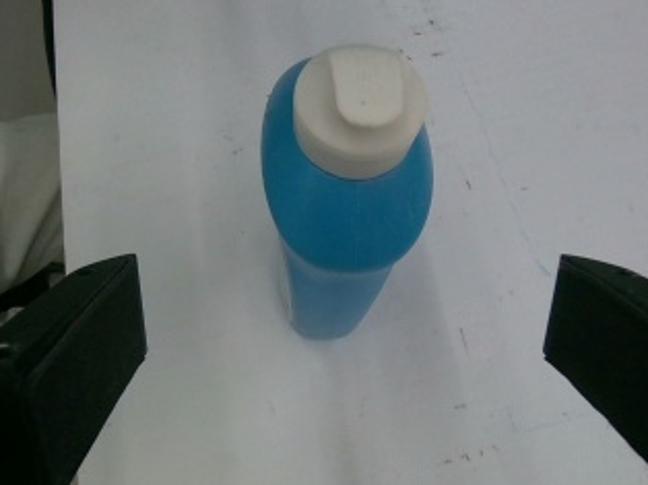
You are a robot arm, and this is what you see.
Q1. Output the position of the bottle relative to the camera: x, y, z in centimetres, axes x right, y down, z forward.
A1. (0.9, -2.5, 10.1)

